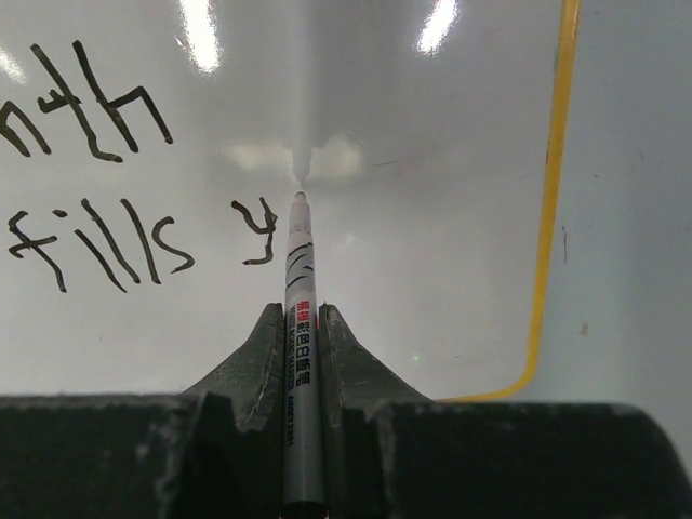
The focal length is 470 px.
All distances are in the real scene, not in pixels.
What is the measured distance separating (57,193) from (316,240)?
115 mm

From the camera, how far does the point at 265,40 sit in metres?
0.163

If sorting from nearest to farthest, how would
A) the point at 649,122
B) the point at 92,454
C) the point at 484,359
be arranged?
the point at 92,454, the point at 484,359, the point at 649,122

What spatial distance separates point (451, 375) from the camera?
0.906ft

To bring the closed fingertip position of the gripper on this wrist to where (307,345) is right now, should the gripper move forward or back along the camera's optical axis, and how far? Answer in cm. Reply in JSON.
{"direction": "back", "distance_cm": 4.3}

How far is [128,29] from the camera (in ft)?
0.513

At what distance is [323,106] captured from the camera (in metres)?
0.179

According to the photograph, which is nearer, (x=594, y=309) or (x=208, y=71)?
(x=208, y=71)

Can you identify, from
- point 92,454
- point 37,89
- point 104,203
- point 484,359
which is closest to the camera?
point 92,454

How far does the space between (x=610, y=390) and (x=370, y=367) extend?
28.2cm

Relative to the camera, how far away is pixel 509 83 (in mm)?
180

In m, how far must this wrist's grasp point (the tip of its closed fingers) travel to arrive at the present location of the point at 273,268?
0.078

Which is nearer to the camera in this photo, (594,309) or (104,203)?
(104,203)

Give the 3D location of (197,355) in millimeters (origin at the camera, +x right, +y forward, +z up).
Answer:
(-83, 253, -54)

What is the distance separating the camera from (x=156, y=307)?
0.758ft

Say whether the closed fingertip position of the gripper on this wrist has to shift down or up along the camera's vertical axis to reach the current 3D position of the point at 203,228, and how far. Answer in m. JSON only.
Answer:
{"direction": "up", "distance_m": 0.032}

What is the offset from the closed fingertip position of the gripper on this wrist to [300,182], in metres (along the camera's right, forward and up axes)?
(-0.007, 0.048, 0.051)

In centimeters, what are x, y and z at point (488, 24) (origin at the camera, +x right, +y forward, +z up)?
(4.9, 16.7, 8.2)

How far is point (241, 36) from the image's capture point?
161 millimetres

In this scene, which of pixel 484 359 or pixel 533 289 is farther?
pixel 484 359

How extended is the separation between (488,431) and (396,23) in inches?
6.35

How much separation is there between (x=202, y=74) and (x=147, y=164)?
4.5cm

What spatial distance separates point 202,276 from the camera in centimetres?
22.2

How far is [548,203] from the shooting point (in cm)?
21.1

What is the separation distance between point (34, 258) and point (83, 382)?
9.0 centimetres

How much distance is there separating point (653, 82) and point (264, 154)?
0.306 m

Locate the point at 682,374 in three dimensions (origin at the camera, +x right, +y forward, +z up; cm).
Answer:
(21.3, 31.2, -7.3)
